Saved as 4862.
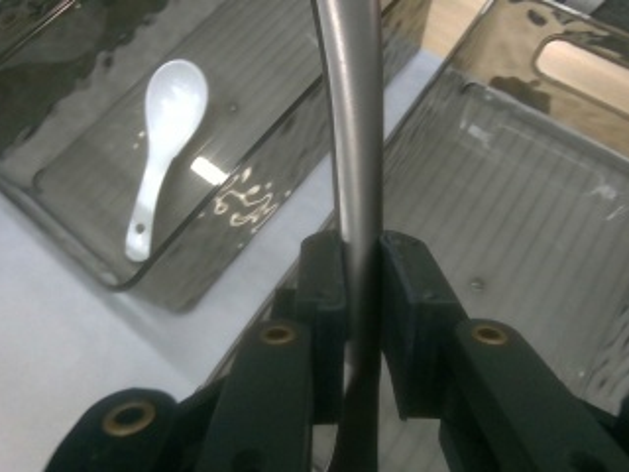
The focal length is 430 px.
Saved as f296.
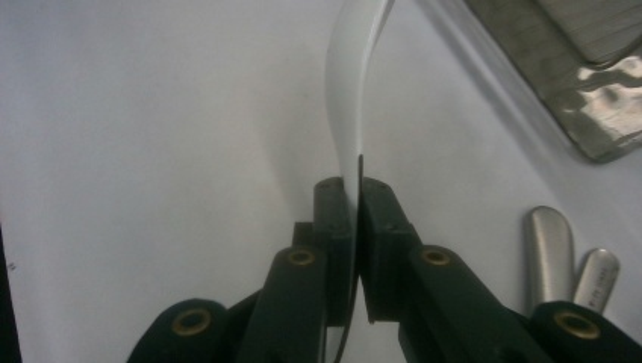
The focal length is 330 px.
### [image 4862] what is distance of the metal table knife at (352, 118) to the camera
8.4 centimeters

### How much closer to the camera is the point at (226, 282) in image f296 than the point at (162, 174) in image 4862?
13.7 centimeters

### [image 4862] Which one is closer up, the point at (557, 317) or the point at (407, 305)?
the point at (407, 305)

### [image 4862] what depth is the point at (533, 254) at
25.5 centimeters

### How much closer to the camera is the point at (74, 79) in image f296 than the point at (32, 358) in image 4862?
9.0 centimeters

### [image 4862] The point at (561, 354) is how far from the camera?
23.5 centimeters

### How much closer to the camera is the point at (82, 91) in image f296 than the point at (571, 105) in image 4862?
10.5 centimeters

